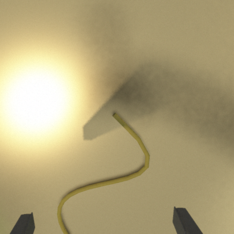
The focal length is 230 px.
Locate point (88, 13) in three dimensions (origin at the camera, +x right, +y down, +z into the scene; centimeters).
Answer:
(-2.4, -8.5, 18.8)

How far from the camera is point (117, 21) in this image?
0.628ft

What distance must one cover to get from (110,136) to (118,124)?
0.015m

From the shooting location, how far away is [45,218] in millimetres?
262

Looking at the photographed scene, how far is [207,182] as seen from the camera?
0.835 feet

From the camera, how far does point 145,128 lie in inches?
8.96

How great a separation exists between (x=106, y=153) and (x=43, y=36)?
0.413ft

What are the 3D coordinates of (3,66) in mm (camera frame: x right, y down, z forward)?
(-101, -45, 199)

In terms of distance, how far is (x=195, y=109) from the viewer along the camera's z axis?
223 millimetres

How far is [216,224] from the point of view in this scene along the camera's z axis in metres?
0.277

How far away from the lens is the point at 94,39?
7.69 inches

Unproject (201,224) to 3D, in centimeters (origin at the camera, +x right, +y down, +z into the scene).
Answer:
(9.9, 12.8, 27.6)

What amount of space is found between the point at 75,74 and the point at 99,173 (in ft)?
0.353

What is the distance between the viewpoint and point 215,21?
19.6cm

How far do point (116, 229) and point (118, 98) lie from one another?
162 millimetres

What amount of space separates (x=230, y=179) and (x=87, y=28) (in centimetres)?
21.5

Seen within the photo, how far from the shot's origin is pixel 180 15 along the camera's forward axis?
0.632 ft
